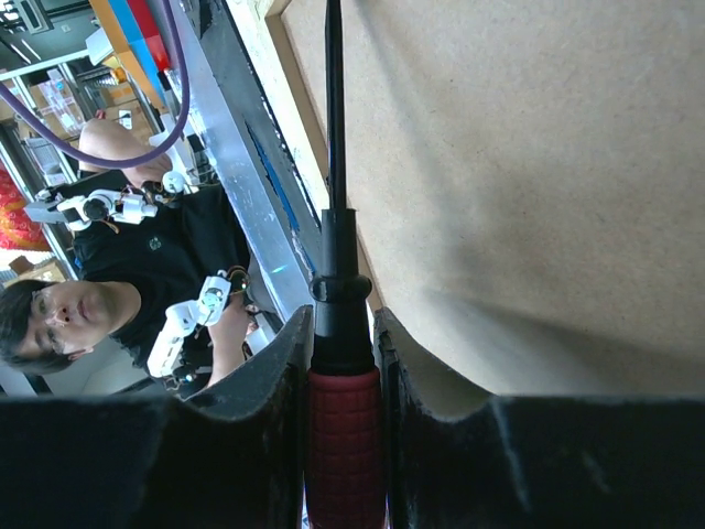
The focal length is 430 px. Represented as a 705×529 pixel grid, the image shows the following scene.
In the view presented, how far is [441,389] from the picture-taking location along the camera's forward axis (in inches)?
3.18

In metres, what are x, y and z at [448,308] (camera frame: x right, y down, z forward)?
(0.032, 0.014, 0.142)

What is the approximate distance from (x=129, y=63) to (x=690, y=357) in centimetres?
70.5

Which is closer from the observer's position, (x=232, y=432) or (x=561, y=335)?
(x=232, y=432)

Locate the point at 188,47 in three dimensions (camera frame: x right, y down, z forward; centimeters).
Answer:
(-16.0, -21.6, 42.4)

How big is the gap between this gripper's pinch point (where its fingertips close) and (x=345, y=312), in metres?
0.039

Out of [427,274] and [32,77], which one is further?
[32,77]

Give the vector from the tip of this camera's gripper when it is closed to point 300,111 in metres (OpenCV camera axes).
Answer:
(-0.018, -0.079, 0.023)

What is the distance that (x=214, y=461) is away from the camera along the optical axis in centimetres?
4.7

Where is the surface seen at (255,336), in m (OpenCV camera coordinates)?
(-0.234, 0.173, 1.057)

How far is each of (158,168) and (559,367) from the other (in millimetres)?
1001

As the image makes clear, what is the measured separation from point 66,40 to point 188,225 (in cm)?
395.3

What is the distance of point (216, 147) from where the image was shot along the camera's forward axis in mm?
585

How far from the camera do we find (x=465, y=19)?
0.080m

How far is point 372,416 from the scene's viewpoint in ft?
0.347

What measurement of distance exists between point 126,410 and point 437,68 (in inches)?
3.49

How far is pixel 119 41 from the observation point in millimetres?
542

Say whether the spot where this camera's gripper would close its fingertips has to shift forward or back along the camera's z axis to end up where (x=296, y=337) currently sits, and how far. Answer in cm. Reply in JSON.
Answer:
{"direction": "back", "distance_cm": 3.5}

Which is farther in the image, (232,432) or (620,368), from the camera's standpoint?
(620,368)

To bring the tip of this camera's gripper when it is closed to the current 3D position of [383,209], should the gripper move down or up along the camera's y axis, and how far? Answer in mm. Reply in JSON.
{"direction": "up", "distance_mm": 37}

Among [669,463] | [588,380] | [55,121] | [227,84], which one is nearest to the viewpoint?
[669,463]

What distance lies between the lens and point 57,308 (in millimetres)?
901

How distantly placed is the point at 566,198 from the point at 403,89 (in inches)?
2.05

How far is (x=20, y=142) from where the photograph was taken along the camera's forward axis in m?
2.977

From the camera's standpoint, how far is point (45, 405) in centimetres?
3.4

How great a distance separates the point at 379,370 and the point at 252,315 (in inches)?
38.70

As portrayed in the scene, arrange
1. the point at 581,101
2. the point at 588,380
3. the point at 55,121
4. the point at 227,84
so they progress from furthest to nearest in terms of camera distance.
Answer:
the point at 55,121 > the point at 227,84 > the point at 588,380 > the point at 581,101
